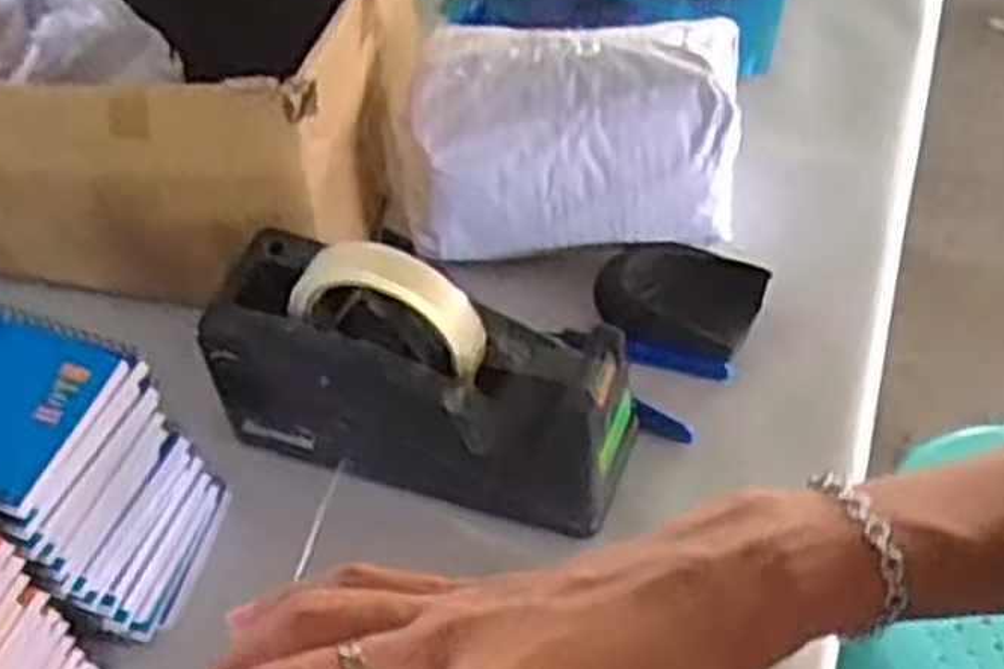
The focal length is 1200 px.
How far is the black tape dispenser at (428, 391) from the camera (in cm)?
59.1
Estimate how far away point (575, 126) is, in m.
0.635
